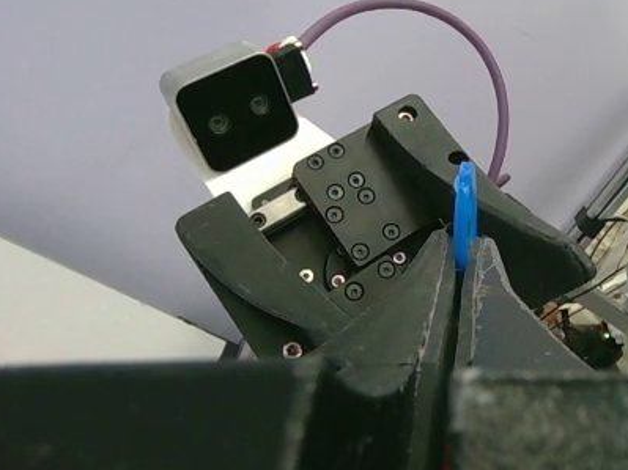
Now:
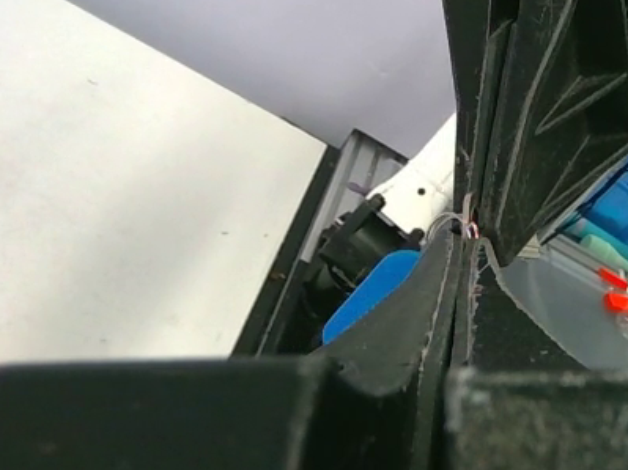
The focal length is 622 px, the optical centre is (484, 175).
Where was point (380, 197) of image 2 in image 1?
hidden
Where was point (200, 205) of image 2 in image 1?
hidden
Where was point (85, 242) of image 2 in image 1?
out of view
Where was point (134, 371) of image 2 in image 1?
on the gripper
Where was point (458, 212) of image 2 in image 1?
moved
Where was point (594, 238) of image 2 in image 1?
hidden
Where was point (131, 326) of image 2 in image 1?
out of view
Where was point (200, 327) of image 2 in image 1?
out of view
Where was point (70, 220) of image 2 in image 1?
out of view
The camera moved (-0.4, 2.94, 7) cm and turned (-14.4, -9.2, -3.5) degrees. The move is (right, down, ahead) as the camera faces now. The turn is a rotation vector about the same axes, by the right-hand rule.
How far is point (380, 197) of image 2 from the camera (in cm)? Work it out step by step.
In image 1: hidden, so can't triangulate
Depth by eye: about 53.6 cm
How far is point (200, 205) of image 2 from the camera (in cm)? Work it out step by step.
In image 1: hidden, so can't triangulate
Depth by eye: about 62.7 cm
